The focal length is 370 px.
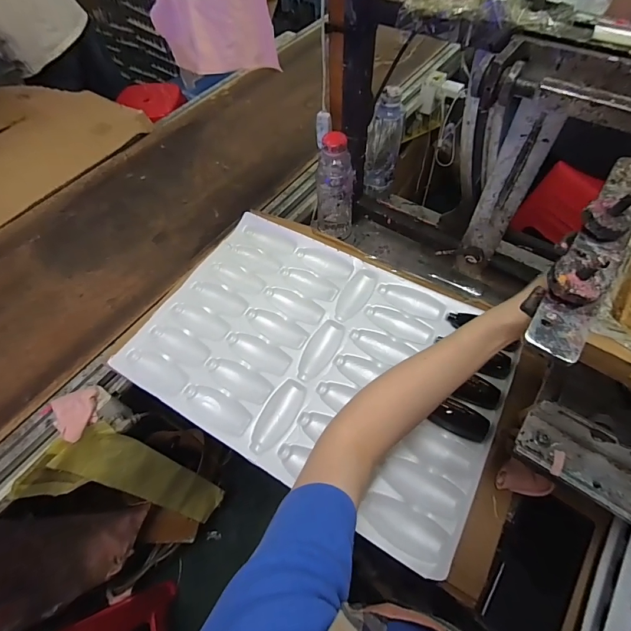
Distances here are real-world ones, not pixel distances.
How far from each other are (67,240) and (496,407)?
922 mm

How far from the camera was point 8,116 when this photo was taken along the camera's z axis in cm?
107.3

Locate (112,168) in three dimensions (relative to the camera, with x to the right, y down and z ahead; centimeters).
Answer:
(-53.3, -38.6, 96.0)

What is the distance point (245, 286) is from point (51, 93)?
1.06 meters

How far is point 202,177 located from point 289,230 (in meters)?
0.37

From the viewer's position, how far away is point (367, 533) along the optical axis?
0.43m

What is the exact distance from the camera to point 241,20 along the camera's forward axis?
43.6 centimetres

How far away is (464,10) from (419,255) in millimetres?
374

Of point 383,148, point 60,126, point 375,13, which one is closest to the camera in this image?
point 375,13

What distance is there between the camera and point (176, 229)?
82.3cm

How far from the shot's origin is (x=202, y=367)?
0.56m

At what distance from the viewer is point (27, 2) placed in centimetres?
125.4

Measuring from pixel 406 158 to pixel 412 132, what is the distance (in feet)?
0.31

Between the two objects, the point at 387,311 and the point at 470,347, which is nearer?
the point at 470,347

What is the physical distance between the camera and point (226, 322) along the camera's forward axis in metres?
0.60

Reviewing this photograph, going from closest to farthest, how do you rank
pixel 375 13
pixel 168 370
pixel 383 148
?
pixel 375 13 < pixel 168 370 < pixel 383 148

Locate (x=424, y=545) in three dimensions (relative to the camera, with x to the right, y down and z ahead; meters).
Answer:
(0.127, 0.266, 0.423)

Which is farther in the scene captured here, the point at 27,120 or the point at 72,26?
the point at 72,26

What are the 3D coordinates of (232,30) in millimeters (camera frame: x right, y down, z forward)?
(-100, -344, 442)

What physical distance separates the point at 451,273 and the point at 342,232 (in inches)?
8.59

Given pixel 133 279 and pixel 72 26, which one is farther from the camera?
pixel 72 26

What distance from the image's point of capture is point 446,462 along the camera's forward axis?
18.70 inches

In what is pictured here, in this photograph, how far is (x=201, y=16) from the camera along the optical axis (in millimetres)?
436
